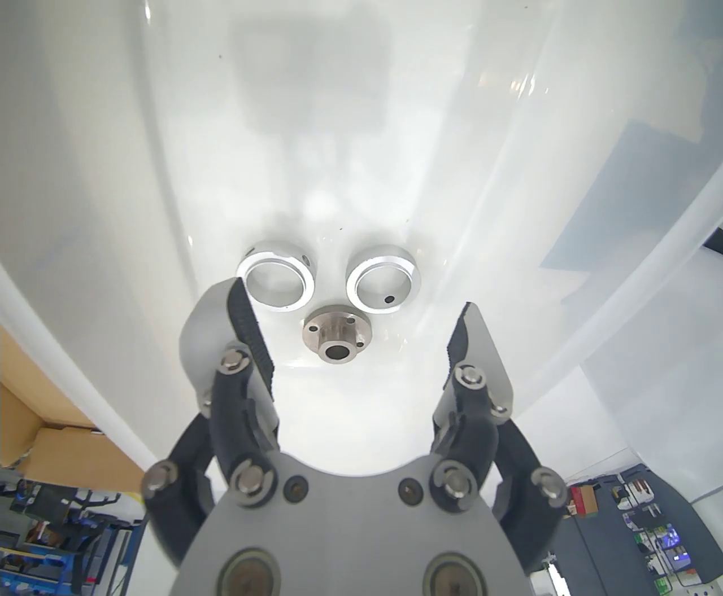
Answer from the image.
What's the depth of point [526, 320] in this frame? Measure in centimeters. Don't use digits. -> twenty-three centimetres
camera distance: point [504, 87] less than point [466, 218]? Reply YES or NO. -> YES
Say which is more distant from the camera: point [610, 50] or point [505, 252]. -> point [505, 252]
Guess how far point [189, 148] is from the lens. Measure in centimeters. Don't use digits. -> thirteen centimetres
